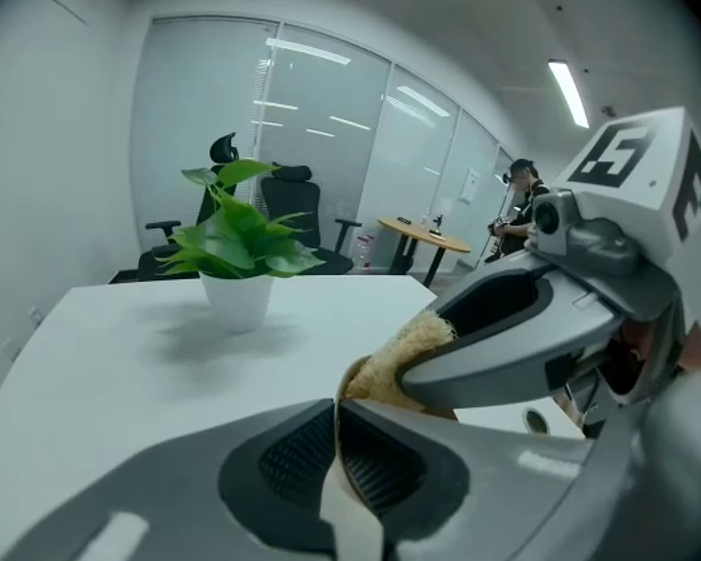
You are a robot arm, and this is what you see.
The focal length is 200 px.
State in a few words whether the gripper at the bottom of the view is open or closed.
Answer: Closed on an object
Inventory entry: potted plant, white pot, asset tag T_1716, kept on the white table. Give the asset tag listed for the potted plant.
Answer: The asset tag listed for the potted plant is T_1716.
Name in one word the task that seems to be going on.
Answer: Cleaning
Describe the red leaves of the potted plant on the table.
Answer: The potted plant's leaves are green, not red.
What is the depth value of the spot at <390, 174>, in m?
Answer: 2.047
